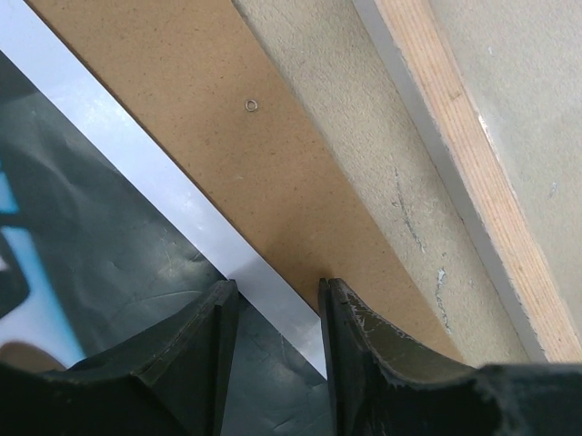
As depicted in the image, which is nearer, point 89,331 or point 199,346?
point 199,346

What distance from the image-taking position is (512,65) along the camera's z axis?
0.448 feet

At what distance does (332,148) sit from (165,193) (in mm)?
62

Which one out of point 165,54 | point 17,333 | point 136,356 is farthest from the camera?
point 17,333

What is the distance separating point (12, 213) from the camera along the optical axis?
0.142 meters

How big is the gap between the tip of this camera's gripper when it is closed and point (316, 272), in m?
0.015

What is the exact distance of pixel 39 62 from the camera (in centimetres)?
12.8

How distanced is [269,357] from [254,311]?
0.022 m

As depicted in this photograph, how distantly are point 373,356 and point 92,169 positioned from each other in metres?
0.115

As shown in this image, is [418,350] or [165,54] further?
[165,54]

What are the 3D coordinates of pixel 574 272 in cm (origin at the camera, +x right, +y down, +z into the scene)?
(11.7, 2.2, 15.7)

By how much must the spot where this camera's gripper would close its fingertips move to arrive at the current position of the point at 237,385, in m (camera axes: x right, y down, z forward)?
(-0.019, 0.044, 0.015)

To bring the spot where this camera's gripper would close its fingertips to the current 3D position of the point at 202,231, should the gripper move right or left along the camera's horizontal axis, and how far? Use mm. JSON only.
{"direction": "left", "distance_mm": 29}

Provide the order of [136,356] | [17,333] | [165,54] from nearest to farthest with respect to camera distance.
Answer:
[136,356]
[165,54]
[17,333]

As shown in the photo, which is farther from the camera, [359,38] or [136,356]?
[359,38]

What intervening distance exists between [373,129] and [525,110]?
0.186 ft

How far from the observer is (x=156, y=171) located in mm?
139

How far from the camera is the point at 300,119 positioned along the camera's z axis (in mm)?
136

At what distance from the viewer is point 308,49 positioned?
0.134 meters

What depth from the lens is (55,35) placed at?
0.127 metres

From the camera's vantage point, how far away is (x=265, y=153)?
0.139m

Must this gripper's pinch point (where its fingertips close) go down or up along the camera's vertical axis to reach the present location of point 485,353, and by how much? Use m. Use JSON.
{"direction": "down", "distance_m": 0.032}

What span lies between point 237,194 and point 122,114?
4.7cm

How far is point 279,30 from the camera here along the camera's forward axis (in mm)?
132

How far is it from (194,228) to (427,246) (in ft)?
0.296

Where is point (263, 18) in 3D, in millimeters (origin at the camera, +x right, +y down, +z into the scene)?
(-9, -67, 131)

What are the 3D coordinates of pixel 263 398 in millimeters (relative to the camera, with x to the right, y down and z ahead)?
(-12, 76, 165)
